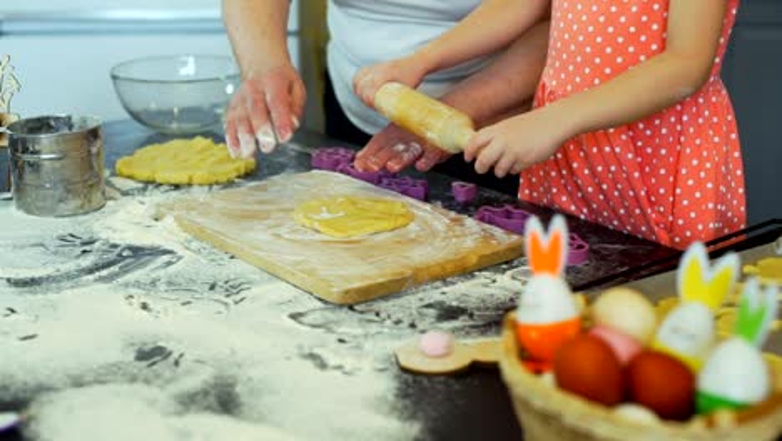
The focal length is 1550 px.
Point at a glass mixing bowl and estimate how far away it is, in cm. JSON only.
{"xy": [176, 91], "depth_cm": 213.9}
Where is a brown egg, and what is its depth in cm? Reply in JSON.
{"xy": [590, 370], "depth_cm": 116.6}
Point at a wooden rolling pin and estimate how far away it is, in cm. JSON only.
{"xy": [425, 117], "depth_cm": 171.7}
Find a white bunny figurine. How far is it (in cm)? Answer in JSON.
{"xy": [547, 293], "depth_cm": 122.6}
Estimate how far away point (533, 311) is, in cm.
122.7
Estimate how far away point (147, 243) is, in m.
1.711
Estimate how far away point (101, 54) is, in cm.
271.8
